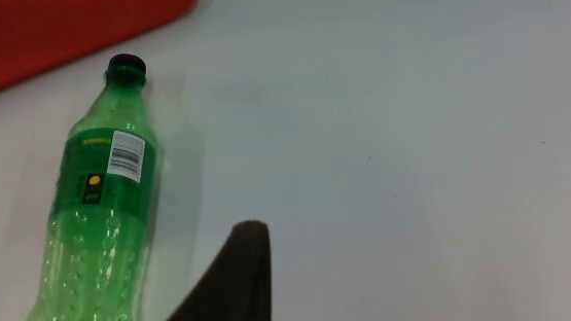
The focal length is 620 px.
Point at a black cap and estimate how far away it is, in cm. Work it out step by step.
Location: (126, 69)
Endpoints: (107, 69), (145, 69)
Span in pixels = 145 − 107 = 38 px
Actual span ≈ 2.8 cm
Distance from the camera = focal length × actual span / span in pixels = 620 × 2.8 / 38 = 45.7 cm
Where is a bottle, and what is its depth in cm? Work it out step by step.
Location: (96, 251)
Endpoints: (58, 183), (149, 202)
Span in pixels = √((149 − 58)² + (202 − 183)²) = 93 px
Actual span ≈ 5.9 cm
Distance from the camera = focal length × actual span / span in pixels = 620 × 5.9 / 93 = 39.3 cm
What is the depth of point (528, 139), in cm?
46.2
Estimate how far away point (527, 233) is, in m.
0.416
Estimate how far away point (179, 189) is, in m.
0.458
